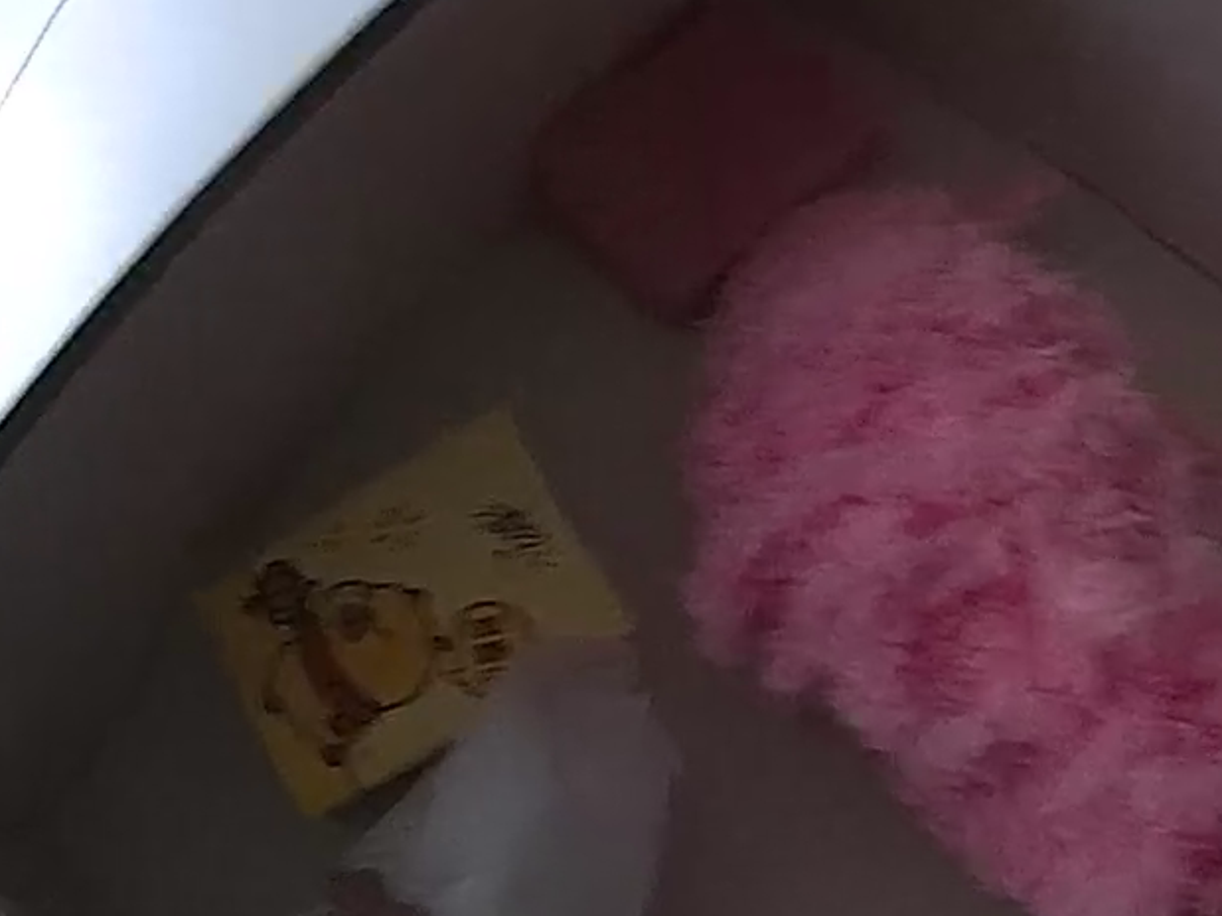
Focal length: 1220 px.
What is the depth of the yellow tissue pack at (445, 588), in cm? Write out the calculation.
Actual size: about 7.4 cm
Opposite edges: (247, 719), (562, 512)
Size in pixels = sqrt((562 - 247)^2 + (719 - 512)^2) = 377 px
Distance from the camera = focal length * actual size / size in pixels = 1220 * 7.4 / 377 = 23.9 cm
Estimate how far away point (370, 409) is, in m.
0.255
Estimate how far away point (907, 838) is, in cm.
23.7
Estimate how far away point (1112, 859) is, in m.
0.177
